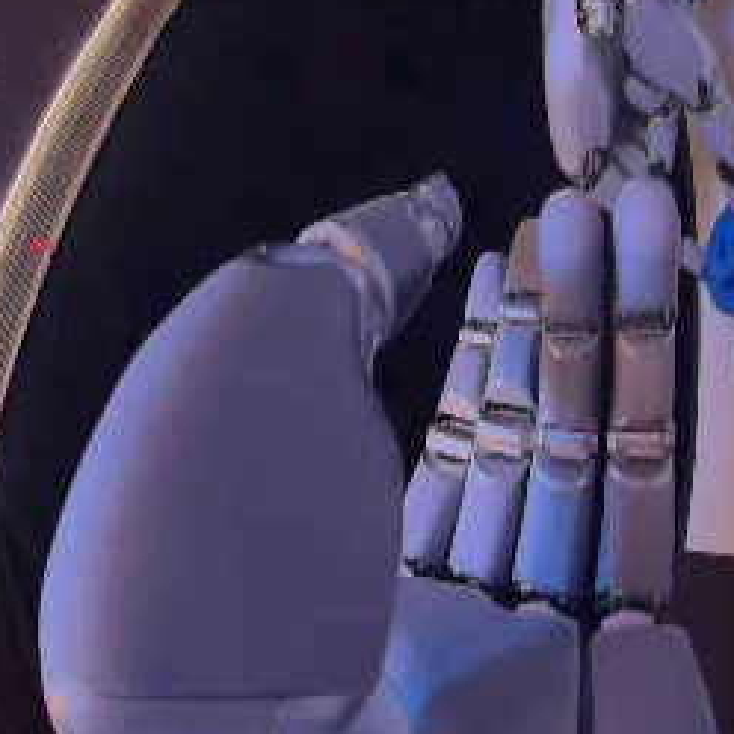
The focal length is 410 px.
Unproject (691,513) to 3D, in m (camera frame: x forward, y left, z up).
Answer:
(0.212, -0.220, -0.083)

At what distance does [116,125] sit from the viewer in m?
1.107

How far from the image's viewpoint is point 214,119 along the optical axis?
0.962m

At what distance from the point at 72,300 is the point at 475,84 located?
1.156m

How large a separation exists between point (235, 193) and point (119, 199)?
0.433 m

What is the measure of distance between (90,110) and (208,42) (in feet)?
1.483

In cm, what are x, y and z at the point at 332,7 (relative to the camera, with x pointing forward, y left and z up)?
(94.5, 9.8, 81.1)

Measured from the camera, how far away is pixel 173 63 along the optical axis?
1.098 metres

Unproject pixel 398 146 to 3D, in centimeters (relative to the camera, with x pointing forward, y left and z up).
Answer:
(79.1, -6.5, 37.3)

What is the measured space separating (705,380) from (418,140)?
2.272 feet

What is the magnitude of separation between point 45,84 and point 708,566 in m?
1.683

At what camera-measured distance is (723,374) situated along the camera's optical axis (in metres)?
0.209

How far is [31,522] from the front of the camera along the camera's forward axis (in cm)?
85.3

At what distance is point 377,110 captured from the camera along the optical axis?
0.825 metres

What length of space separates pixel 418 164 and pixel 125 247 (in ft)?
2.568

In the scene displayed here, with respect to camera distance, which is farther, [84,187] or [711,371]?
[84,187]

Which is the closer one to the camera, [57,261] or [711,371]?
[711,371]

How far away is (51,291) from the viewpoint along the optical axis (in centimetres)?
100.1

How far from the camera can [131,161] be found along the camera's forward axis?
102.8cm

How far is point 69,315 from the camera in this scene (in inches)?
37.51
